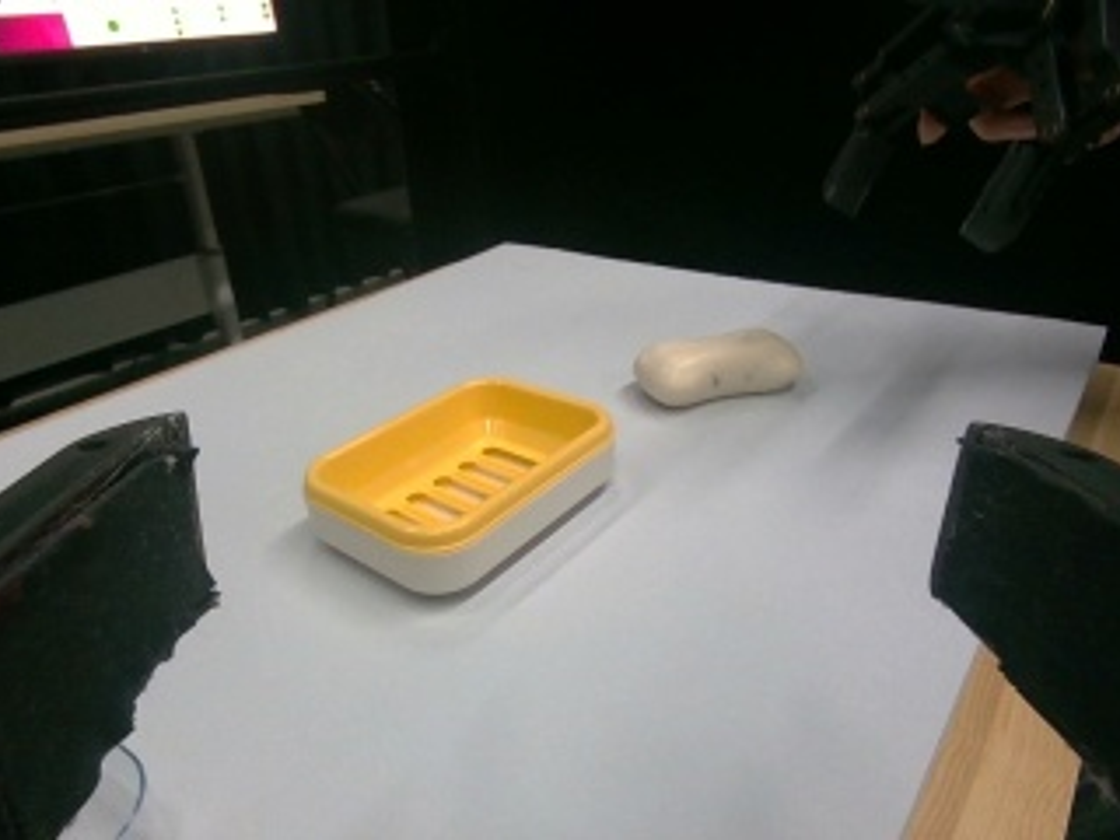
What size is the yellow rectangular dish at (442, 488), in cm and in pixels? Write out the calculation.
True span ≈ 13.6 cm
Endpoints: (339, 548), (608, 413)
Span in the image = √((608 − 339)² + (548 − 413)²) = 301 px
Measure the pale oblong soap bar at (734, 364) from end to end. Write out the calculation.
True span ≈ 9.3 cm
Endpoints: (639, 378), (798, 355)
Span in the image = √((798 − 639)² + (378 − 355)²) = 161 px
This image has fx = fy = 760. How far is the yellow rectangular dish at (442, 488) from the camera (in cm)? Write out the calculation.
Depth = focal length × true span ÷ span in the image = 760 × 13.6 ÷ 301 = 34.3 cm
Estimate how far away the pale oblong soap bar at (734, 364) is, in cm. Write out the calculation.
Depth = focal length × true span ÷ span in the image = 760 × 9.3 ÷ 161 = 43.9 cm
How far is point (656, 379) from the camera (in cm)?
42.7
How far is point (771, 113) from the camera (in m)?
0.810
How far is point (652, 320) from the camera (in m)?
0.566
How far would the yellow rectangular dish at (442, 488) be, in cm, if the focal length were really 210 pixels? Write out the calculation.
Depth = focal length × true span ÷ span in the image = 210 × 13.6 ÷ 301 = 9.5 cm
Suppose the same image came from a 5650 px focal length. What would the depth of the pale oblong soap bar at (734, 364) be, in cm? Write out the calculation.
Depth = focal length × true span ÷ span in the image = 5650 × 9.3 ÷ 161 = 326.4 cm
